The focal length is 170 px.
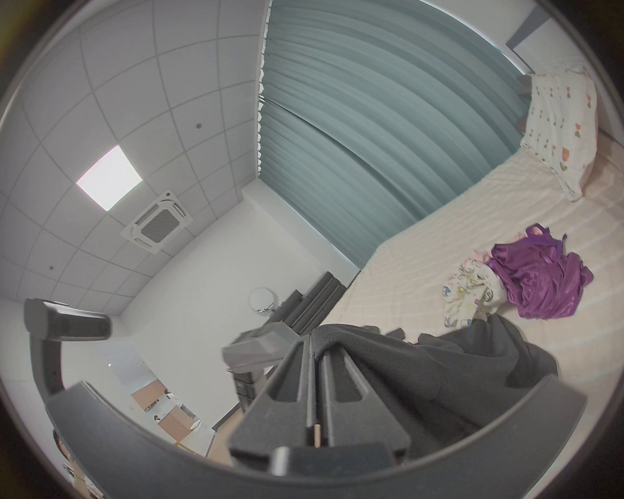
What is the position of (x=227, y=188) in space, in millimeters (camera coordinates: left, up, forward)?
(1584, 1149, 2858)

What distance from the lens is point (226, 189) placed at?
2868 mm

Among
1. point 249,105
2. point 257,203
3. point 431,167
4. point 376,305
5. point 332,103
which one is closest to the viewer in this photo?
point 376,305

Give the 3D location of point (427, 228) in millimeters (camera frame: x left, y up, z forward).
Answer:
(-862, 158, 1095)

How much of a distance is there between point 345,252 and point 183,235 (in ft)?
10.233

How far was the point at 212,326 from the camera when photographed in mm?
2645

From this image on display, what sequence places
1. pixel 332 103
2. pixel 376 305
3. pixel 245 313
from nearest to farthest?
pixel 376 305 < pixel 332 103 < pixel 245 313

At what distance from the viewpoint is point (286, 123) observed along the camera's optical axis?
6.278 feet

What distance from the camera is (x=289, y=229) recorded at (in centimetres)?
317.9

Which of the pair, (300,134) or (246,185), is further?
(246,185)

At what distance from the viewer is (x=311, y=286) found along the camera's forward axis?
3.226 meters

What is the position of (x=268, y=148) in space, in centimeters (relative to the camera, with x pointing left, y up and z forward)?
(71.2, 168.3, 250.4)

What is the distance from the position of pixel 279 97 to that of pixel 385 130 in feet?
4.629

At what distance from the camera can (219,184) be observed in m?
2.624

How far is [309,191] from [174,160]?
1997mm

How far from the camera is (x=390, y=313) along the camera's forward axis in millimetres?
760

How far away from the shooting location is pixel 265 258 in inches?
126.60

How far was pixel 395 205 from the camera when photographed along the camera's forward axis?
1782 mm

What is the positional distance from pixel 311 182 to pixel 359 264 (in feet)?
5.775

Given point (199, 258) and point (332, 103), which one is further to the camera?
point (199, 258)

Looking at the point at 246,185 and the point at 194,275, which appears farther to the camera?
the point at 246,185

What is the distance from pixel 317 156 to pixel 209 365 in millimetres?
3873

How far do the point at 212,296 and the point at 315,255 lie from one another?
2.088 meters
